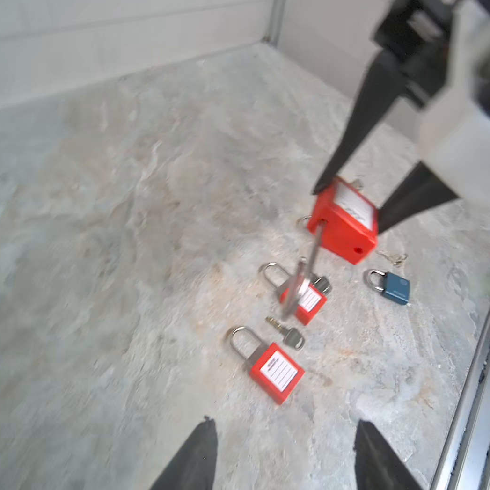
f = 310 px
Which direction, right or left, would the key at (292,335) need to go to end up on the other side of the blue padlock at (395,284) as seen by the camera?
Right
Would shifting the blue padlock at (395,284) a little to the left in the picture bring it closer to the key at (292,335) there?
Yes
